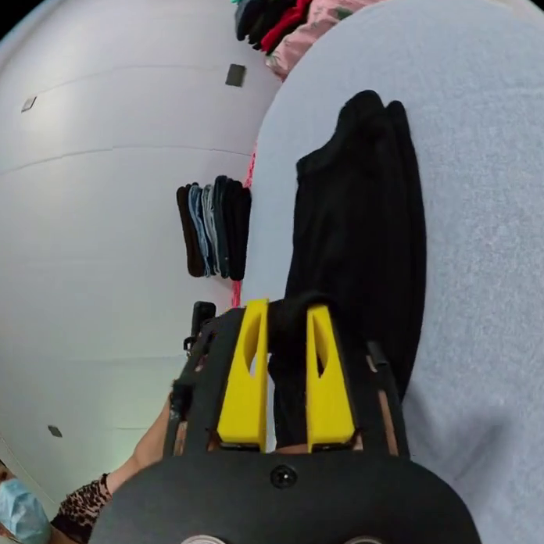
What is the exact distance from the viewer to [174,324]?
1.222 metres

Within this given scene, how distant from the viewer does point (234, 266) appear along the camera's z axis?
2.825ft

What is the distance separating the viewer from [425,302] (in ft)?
0.535

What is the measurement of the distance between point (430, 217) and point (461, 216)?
0.105 feet

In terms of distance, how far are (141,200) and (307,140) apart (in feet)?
3.425

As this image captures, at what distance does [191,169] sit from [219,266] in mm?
674

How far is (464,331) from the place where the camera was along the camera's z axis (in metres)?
0.122

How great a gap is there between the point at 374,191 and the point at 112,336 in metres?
1.485

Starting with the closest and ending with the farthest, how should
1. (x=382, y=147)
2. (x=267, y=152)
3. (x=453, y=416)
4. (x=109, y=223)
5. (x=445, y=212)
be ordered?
(x=453, y=416)
(x=445, y=212)
(x=382, y=147)
(x=267, y=152)
(x=109, y=223)

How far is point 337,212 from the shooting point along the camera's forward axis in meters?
0.271

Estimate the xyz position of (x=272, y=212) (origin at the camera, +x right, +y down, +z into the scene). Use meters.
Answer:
(0.000, -0.163, 0.590)

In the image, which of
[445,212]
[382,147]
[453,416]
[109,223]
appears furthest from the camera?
[109,223]

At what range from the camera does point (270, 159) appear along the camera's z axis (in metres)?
0.645

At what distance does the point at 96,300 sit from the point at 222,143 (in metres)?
1.152

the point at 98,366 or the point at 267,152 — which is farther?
the point at 98,366

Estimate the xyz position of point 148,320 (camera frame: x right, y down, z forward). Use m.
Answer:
(-0.746, 0.258, 1.172)

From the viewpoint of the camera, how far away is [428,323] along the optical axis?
0.157 meters

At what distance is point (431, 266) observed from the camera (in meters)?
0.160

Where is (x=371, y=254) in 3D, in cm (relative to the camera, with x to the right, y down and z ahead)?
(10.6, -2.2, 22.1)

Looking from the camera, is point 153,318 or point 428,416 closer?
point 428,416

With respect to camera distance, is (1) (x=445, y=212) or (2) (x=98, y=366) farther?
(2) (x=98, y=366)

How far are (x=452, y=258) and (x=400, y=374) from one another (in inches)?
4.61

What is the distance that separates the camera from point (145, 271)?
113.5 centimetres
